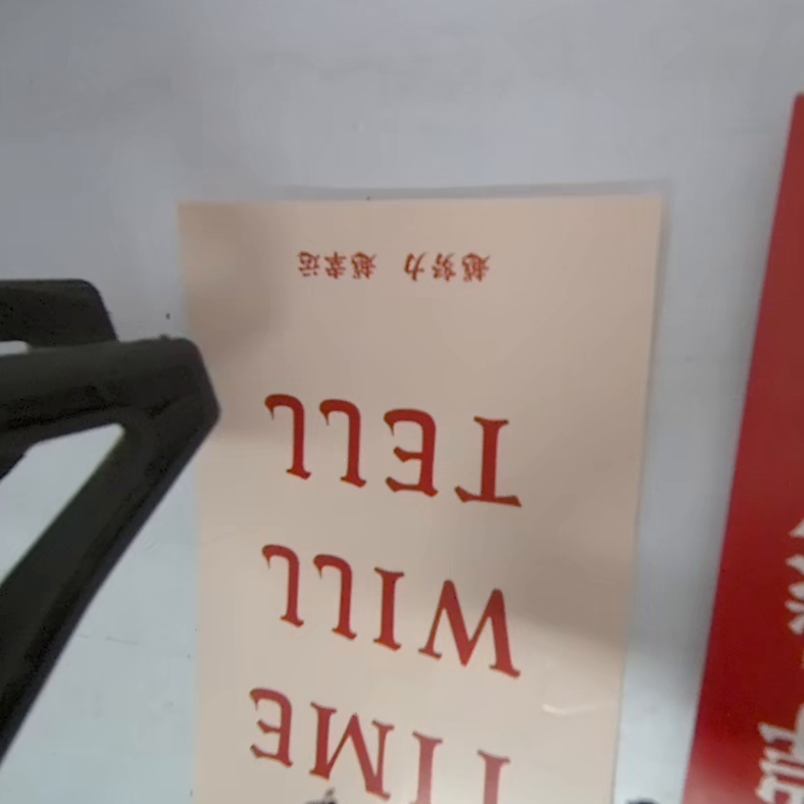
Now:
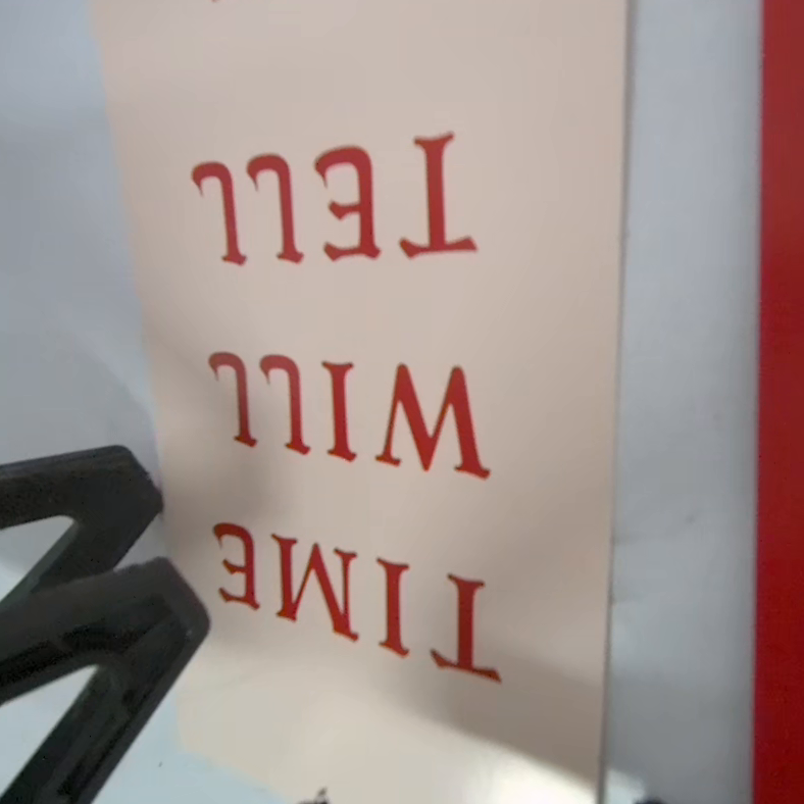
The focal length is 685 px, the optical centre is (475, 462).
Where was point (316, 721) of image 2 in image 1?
out of view
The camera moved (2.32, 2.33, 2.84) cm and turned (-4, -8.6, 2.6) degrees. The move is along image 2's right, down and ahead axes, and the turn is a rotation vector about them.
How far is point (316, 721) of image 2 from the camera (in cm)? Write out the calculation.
Match in image 1: out of view, so can't triangulate
Estimated depth ≈ 12.6 cm
